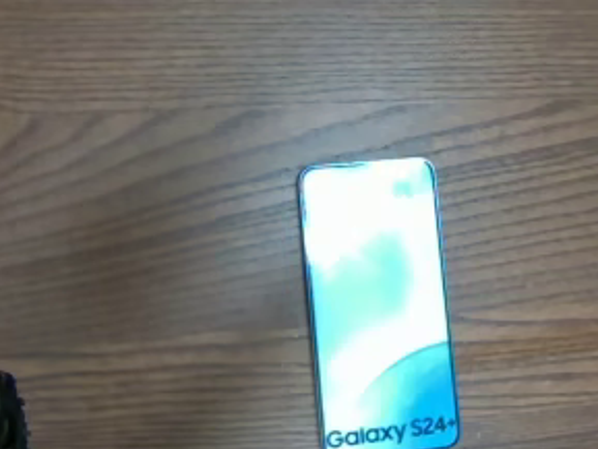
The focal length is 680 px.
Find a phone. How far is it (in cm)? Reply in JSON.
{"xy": [377, 303], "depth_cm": 36.2}
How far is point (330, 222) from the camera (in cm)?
36.2
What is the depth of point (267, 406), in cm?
35.6
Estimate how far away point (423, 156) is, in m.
0.38
